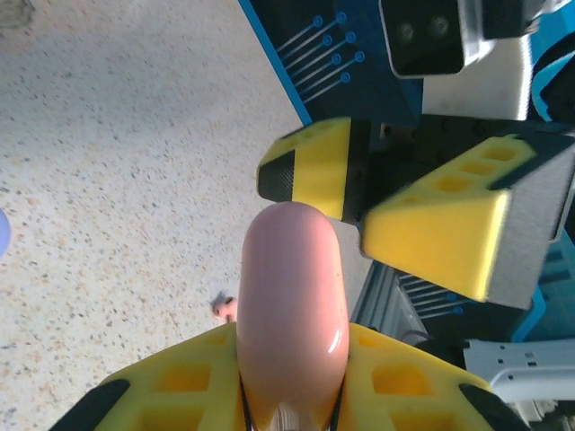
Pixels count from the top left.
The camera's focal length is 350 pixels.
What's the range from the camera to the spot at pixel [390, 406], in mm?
About 56 millimetres.
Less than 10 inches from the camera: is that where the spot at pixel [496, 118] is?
Yes.
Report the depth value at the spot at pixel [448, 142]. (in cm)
It's about 16.5 centimetres away.
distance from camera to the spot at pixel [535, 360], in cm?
Its depth is about 37.4 centimetres.
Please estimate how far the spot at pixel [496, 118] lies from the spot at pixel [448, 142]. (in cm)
I'd say 2.2 centimetres.
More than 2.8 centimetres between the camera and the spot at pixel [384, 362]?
Yes.
